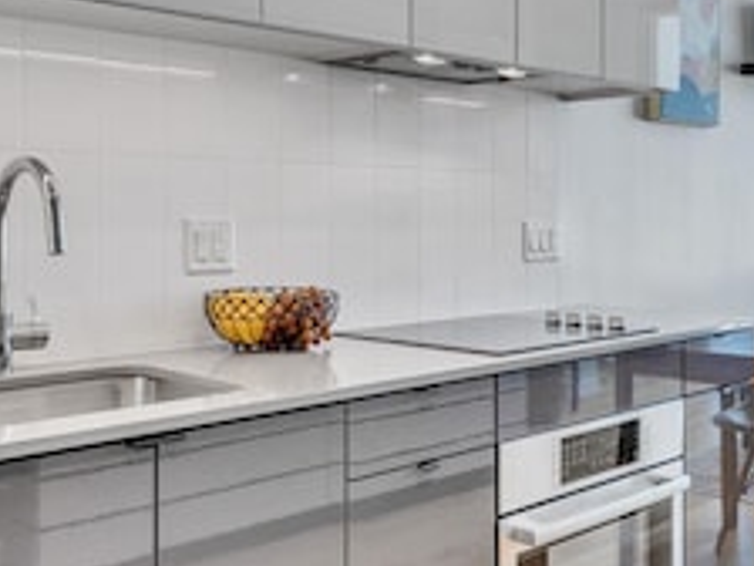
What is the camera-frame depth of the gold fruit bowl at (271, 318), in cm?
216.6
